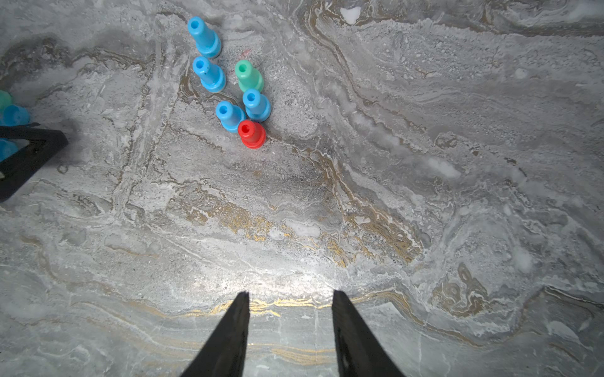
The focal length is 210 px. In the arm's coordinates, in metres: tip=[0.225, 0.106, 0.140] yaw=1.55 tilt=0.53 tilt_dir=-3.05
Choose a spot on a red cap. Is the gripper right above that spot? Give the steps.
Red cap: pixel (252, 132)
Going straight down, the gripper lands at: (302, 242)
Gap right in the image ≈ -0.047 m
Gap up in the image ≈ 0.101 m
Image right, in the arm's axes = (cos(yaw), sin(yaw)) = (cos(1.55), sin(1.55)) = (0.021, 1.000)
Image up, in the arm's axes = (-sin(yaw), cos(yaw)) = (-1.000, 0.021)
Move = gap right × image right + gap up × image up = -0.047 × (0.021, 1.000) + 0.101 × (-1.000, 0.021) = (-0.102, -0.045) m
New position = tip + move = (0.225, 0.106) + (-0.102, -0.045) = (0.123, 0.061) m
Length of the move = √((-0.102)² + (-0.045)²) = 0.111 m
Lined up (within 0.02 m)? 0.111 ≥ 0.02, so no
